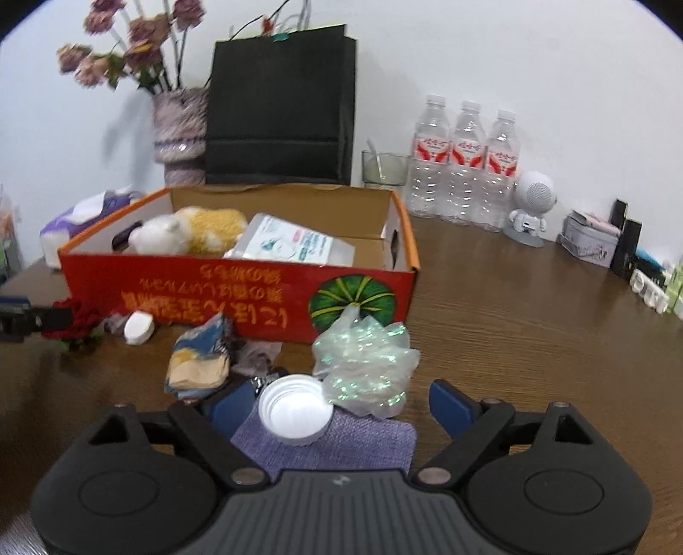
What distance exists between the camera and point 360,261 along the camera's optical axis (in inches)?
14.29

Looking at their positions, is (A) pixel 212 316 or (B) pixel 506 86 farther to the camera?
(B) pixel 506 86

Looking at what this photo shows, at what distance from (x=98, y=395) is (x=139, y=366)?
41 mm

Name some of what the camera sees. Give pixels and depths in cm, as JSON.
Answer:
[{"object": "white cap", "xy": [295, 413], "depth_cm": 16.3}, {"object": "iridescent wrapper", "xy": [362, 367], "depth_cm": 16.1}, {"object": "purple cloth", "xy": [342, 440], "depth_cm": 16.5}]

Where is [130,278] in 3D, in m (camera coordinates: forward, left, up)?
(0.214, 0.171, 0.024)

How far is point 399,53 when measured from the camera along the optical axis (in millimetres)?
426

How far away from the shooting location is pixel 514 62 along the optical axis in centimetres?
38.0

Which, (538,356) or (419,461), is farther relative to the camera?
(538,356)

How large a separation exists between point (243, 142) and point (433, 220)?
0.360 m

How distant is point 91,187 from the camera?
2.312 ft

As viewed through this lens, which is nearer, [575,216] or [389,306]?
[389,306]

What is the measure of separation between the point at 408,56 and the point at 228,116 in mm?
337

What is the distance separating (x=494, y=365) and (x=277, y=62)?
526mm

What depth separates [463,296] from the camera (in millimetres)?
317

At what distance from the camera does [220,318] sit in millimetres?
217

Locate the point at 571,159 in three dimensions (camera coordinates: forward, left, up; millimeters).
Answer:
(447, -442, 289)

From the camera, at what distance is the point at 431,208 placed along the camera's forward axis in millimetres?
544

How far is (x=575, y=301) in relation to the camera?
33.1cm
